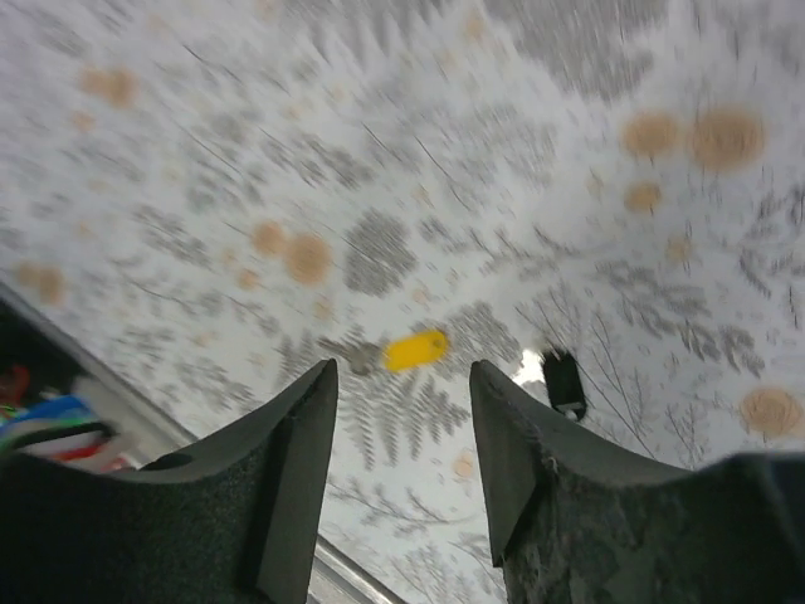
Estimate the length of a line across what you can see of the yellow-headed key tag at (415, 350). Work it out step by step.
Actual size ≈ 4.7 cm
Endpoints: (384, 358), (447, 342)
Size in the image = √((447 − 384)² + (358 − 342)²) = 65 px
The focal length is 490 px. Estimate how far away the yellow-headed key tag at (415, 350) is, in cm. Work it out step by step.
Depth = focal length × actual size ÷ size in the image = 490 × 4.7 ÷ 65 = 35.4 cm
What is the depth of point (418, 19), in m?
0.355
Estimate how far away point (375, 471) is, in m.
0.359
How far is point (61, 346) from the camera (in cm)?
47.0
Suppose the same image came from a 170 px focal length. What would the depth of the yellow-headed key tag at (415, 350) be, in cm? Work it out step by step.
Depth = focal length × actual size ÷ size in the image = 170 × 4.7 ÷ 65 = 12.3 cm
